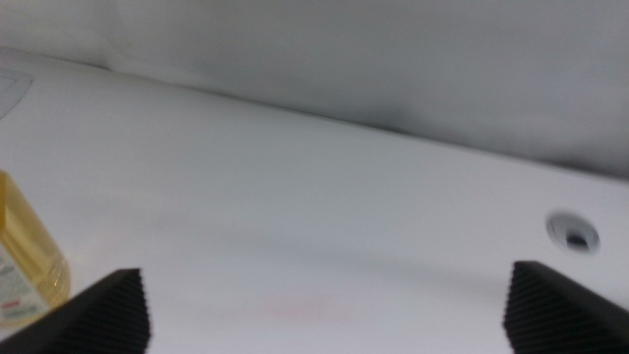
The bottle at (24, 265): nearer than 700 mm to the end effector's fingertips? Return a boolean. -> true
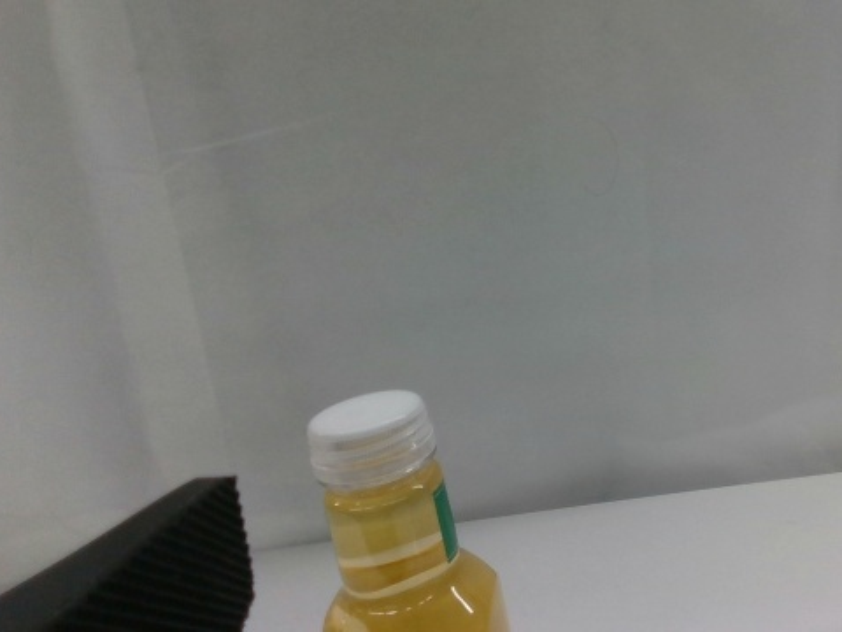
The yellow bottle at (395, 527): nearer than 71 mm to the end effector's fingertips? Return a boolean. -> false
